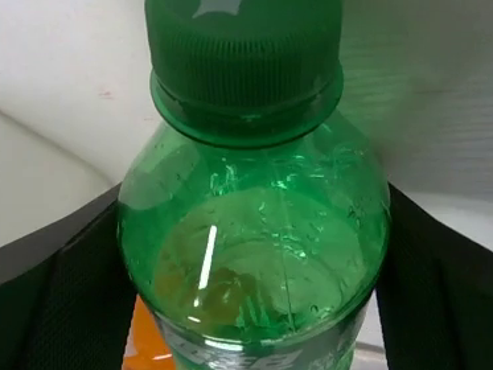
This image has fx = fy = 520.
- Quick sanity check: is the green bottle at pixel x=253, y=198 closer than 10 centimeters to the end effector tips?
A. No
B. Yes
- B
